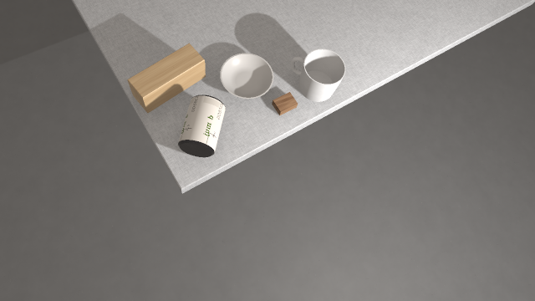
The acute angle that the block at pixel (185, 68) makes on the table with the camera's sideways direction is 41°.
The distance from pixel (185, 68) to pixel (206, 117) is 12.4 cm.
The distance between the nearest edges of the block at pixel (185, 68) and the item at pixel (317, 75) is 18.9 cm.
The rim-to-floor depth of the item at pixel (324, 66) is 7.6 cm.
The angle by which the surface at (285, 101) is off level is 0°.
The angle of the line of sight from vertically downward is 24°.
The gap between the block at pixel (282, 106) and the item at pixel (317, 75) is 2.9 cm.
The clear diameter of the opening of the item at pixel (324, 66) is 8.8 cm.
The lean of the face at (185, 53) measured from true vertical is 90°.
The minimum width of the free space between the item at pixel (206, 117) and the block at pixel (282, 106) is 11.1 cm.
